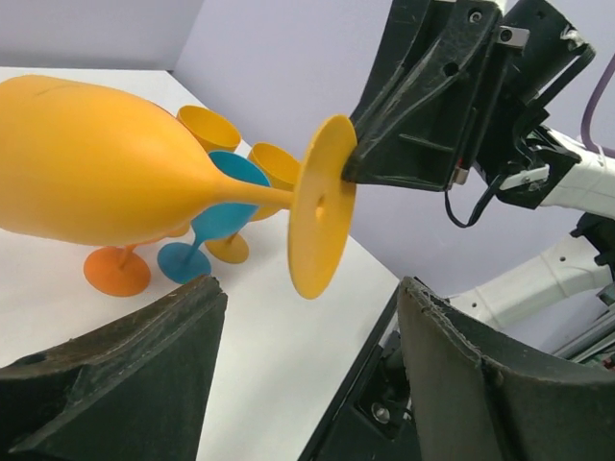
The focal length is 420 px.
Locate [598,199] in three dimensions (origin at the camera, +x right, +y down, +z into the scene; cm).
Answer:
(27.7, -3.0, 38.5)

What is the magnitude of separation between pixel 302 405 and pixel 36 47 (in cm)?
70.7

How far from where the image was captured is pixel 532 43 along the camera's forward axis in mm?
265

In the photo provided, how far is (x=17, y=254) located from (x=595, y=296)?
898mm

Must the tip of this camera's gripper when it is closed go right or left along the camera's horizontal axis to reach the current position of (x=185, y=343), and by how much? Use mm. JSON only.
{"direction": "left", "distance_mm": 32}

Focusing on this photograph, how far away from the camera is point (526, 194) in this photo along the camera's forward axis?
1.098 ft

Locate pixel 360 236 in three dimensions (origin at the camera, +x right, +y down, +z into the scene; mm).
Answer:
(118, 14, 916)

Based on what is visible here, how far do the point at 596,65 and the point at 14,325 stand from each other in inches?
34.20

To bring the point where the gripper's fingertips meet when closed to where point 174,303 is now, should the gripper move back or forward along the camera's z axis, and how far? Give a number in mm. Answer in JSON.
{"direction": "back", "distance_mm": 36}

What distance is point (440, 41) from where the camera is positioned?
213 millimetres

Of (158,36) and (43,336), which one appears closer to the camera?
(43,336)

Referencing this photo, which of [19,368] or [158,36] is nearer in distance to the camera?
[19,368]

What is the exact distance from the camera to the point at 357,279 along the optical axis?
0.782 m

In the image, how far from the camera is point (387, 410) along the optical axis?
0.570m

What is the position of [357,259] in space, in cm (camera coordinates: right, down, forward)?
(10.1, 5.9, 83.3)

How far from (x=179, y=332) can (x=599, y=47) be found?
80.9cm

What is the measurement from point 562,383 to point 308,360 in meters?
0.552

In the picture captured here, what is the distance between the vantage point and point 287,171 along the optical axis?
1.943ft

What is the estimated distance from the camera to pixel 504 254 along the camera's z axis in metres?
0.792

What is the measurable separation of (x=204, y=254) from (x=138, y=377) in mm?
532

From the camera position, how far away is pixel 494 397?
0.203ft

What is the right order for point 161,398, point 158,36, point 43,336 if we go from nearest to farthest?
point 161,398 → point 43,336 → point 158,36

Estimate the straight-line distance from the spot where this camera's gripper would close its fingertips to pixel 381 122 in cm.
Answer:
8.9

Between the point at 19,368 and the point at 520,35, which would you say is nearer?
the point at 19,368

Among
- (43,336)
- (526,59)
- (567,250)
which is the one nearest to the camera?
(526,59)

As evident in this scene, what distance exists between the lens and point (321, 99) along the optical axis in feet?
2.820

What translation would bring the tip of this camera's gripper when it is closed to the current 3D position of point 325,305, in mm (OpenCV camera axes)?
(29, 104, 524)
